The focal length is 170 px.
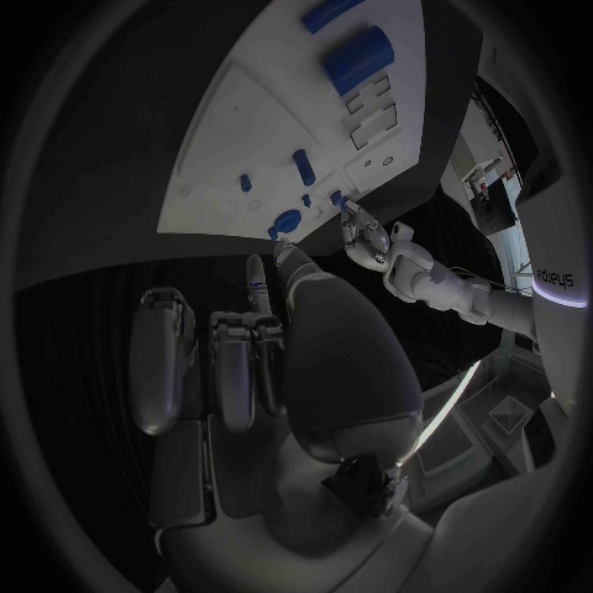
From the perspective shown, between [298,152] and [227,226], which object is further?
[227,226]

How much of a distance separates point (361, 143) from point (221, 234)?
272mm

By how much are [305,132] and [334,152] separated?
0.08 m

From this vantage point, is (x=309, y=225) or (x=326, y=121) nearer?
(x=326, y=121)

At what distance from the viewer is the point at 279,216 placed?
0.33 meters

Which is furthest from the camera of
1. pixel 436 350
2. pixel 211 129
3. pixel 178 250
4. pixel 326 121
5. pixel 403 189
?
pixel 436 350

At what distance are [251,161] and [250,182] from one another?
2.2 centimetres

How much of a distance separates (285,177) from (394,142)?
0.20 meters

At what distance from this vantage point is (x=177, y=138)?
0.374ft

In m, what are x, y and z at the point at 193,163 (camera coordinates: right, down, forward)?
(-0.102, -0.108, 0.131)

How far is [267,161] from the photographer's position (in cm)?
17.4

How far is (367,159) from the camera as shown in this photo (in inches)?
9.25

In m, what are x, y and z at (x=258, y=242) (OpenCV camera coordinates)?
(-0.089, -0.111, 0.423)

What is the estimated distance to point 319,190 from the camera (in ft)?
0.94

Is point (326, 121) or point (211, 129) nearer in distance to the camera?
point (211, 129)

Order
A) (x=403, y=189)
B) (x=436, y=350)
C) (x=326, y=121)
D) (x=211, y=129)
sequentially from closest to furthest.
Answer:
(x=211, y=129)
(x=326, y=121)
(x=403, y=189)
(x=436, y=350)

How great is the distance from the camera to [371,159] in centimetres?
23.7

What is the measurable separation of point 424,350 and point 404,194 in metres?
0.88

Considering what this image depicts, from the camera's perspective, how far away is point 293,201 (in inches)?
11.99

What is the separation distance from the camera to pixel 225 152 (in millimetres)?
139

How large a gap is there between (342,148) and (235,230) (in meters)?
0.23

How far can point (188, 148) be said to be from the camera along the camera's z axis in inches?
4.51

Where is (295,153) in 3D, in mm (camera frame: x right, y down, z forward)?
(4, -140, 176)
